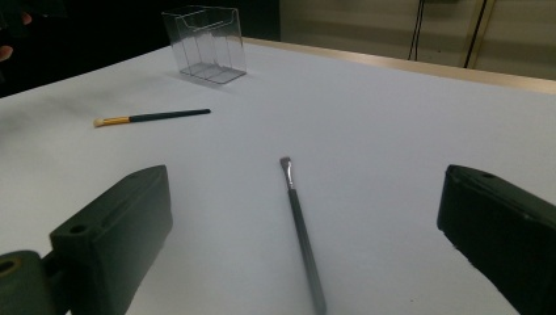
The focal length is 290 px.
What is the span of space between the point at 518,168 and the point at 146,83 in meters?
0.52

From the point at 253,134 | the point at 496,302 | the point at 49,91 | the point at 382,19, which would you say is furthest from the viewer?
the point at 382,19

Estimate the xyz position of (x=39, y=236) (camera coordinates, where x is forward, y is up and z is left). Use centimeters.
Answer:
(23.3, -6.6, 19.6)

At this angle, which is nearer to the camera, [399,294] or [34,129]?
[399,294]

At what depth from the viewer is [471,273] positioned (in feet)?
0.56

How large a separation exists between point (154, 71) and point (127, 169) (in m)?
0.31

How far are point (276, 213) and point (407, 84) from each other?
0.922 ft

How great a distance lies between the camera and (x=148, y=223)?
7.5 cm

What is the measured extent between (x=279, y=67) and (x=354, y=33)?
1.12 m

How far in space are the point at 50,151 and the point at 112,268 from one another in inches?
14.49

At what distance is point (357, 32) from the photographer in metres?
1.42

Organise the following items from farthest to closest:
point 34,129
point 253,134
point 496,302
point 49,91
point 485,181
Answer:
1. point 49,91
2. point 34,129
3. point 253,134
4. point 496,302
5. point 485,181

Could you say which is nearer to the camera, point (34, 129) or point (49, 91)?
point (34, 129)

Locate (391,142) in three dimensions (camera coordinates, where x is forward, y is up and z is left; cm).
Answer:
(28.7, 1.5, -11.5)

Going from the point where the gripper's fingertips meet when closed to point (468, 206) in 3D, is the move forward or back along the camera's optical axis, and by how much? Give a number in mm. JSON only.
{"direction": "back", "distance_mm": 37}

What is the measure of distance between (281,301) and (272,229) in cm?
5.5

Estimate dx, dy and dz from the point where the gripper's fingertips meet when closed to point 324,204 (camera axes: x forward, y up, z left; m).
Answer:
(0.117, -0.031, -0.029)

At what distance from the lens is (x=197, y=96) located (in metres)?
0.42

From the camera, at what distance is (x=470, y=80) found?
426 mm

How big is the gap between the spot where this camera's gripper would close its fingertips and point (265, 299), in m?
0.10

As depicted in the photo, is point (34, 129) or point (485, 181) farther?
point (34, 129)

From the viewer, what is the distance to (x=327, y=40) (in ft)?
4.99

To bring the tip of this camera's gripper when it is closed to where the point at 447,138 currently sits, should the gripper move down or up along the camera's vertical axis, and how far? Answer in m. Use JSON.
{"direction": "up", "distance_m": 0.025}

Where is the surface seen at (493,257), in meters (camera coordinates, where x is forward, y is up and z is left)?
(0.070, -0.025, -0.054)

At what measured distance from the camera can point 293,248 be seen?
0.20 meters

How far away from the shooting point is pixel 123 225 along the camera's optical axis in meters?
0.07

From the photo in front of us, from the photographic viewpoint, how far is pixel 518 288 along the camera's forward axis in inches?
2.56
